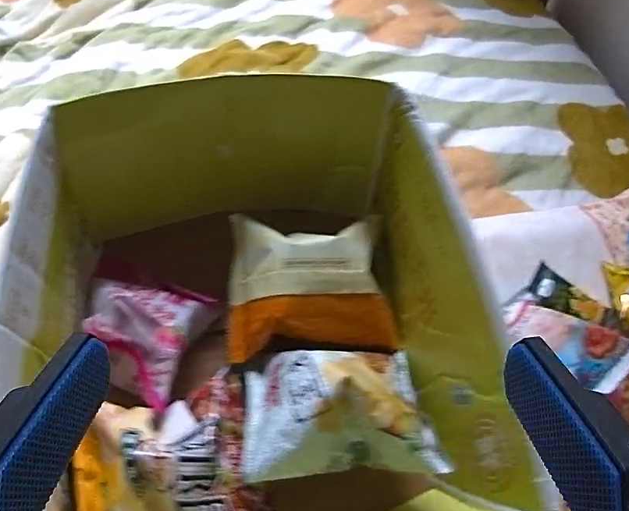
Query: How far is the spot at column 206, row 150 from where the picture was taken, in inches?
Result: 13.4 in
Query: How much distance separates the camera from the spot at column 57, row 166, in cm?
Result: 28.4 cm
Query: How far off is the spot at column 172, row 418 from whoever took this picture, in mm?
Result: 260 mm
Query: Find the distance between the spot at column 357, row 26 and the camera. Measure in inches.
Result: 34.4 in
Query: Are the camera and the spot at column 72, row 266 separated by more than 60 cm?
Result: nope
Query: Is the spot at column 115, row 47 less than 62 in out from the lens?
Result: yep
